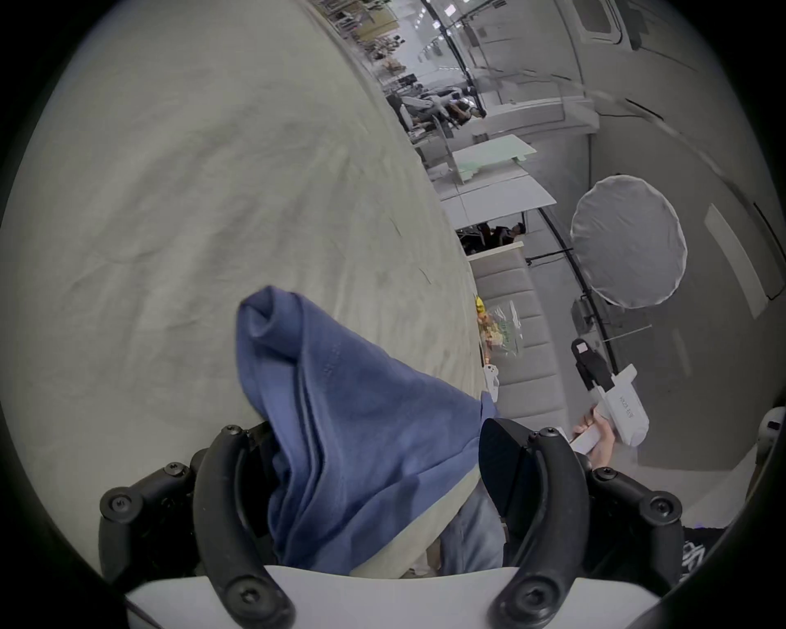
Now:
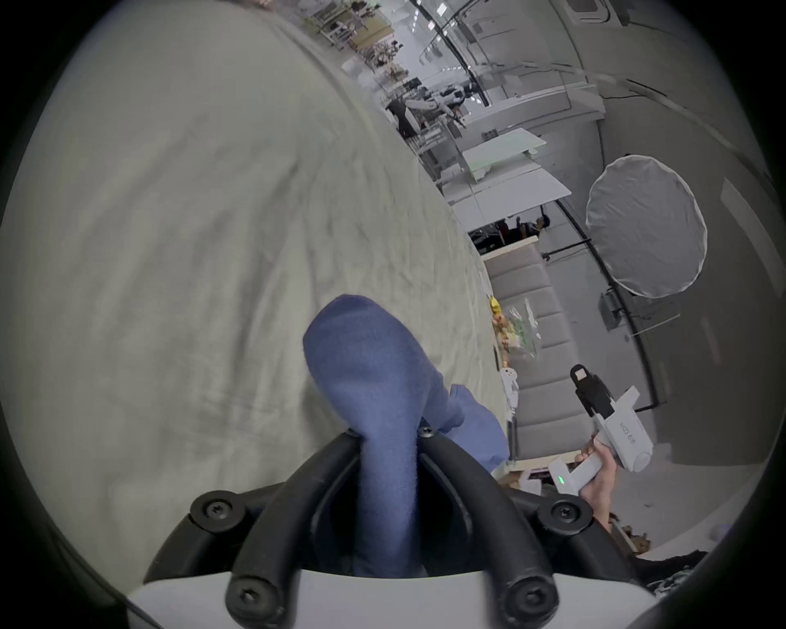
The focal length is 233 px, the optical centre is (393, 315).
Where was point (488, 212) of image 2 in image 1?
[472, 214]
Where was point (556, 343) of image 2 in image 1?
[536, 343]
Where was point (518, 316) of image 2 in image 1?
[502, 316]
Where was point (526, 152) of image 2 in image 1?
[515, 159]
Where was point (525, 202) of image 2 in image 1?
[509, 208]
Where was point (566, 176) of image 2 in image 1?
[551, 184]
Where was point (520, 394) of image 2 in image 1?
[500, 390]
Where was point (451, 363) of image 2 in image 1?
[455, 359]
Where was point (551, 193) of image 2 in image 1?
[537, 201]
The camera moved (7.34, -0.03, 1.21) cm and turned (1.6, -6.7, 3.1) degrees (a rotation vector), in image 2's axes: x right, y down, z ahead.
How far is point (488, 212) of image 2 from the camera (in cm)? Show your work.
Match in image 1: (472, 214)
Lens distortion: too large to triangulate
Estimated depth ≈ 276.3 cm
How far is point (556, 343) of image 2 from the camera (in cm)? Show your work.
Match in image 1: (536, 343)
Lens distortion: too large to triangulate
Estimated depth ≈ 89.8 cm
